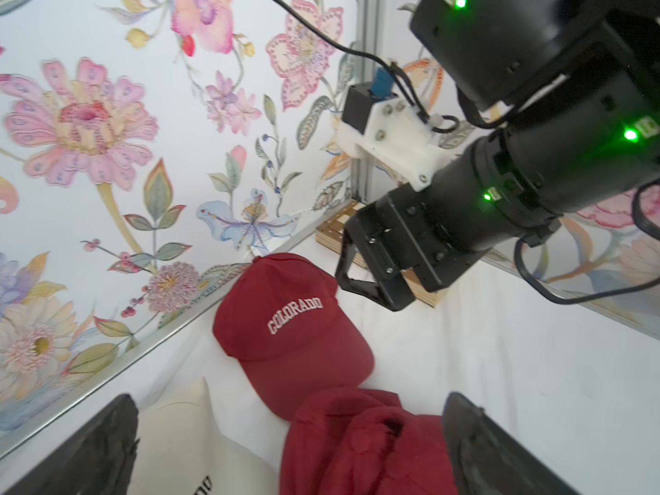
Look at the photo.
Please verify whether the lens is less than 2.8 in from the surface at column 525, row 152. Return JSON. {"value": false}
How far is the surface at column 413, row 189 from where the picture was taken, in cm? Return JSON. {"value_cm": 20.9}
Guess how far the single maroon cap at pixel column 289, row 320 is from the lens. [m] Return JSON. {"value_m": 0.403}
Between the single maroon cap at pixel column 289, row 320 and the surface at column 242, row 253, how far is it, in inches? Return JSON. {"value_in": 9.1}
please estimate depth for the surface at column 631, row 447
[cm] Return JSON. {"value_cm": 37.0}
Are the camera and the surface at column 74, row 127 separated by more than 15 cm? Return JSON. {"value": true}
